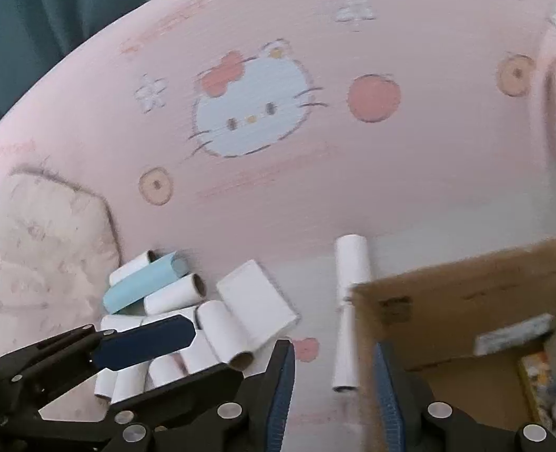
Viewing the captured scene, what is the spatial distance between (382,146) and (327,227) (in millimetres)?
142

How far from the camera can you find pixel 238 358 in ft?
1.350

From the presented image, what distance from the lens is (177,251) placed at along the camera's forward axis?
1.716ft

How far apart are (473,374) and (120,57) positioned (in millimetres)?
623

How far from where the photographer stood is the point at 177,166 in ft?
1.523

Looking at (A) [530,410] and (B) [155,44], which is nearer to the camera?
(A) [530,410]

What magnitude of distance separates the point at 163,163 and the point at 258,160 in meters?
0.146

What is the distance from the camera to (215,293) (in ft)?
1.674

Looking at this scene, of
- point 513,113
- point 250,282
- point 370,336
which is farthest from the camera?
point 250,282

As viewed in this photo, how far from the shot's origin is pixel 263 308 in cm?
45.5

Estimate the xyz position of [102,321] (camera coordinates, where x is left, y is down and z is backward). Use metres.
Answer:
(0.319, 0.157, -0.499)

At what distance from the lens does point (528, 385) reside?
9.08 inches

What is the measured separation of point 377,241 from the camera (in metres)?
0.464

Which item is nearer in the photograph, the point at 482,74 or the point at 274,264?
the point at 482,74

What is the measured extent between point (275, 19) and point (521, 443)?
455 mm

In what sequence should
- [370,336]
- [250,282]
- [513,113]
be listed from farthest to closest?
[250,282], [513,113], [370,336]

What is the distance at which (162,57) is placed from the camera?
1.300 feet

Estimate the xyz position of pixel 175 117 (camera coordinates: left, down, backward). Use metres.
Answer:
(0.151, -0.157, -0.434)

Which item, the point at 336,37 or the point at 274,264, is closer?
the point at 336,37

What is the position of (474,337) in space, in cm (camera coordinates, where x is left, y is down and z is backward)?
(-16.9, 9.5, -23.1)

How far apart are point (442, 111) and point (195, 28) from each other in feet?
1.166

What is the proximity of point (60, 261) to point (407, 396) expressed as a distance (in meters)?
0.639

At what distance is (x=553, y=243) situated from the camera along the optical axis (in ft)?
0.518
